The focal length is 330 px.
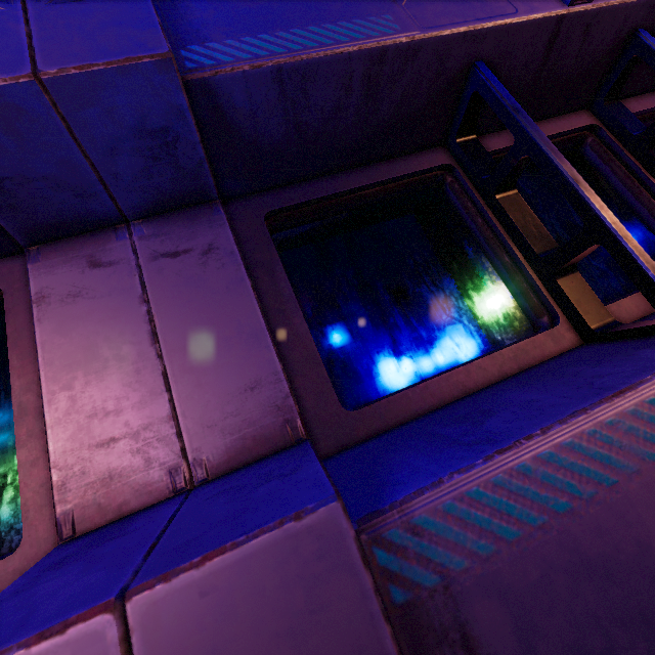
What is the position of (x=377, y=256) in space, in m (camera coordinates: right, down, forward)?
(0.29, -0.41, 1.91)

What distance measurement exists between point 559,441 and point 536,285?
3.57 ft

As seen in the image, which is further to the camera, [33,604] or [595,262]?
[595,262]

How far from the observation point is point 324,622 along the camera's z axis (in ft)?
1.96

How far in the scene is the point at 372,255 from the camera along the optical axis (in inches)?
75.2

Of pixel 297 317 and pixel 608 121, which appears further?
pixel 608 121

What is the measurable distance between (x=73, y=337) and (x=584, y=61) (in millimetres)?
3120

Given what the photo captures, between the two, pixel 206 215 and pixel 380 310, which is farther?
pixel 380 310

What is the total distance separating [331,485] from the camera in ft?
2.40

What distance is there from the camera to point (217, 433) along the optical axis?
1.22 metres

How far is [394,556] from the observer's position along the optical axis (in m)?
0.76

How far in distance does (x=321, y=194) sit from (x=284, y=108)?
44 centimetres

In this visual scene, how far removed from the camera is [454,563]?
76 cm

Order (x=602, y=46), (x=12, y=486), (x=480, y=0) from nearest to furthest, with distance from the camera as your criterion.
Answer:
(x=12, y=486) < (x=480, y=0) < (x=602, y=46)

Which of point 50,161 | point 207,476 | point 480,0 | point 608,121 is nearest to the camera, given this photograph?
point 207,476

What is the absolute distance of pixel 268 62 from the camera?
4.53 feet

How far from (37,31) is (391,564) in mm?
1993

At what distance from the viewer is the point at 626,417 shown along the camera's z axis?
922mm

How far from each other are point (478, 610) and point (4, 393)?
1991 mm

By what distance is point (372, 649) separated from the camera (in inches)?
23.2

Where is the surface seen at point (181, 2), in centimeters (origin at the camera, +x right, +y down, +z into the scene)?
(-66, -147, 149)

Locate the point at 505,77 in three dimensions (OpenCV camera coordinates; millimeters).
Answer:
(1001, -1411, 1847)

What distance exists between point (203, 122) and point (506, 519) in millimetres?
1812
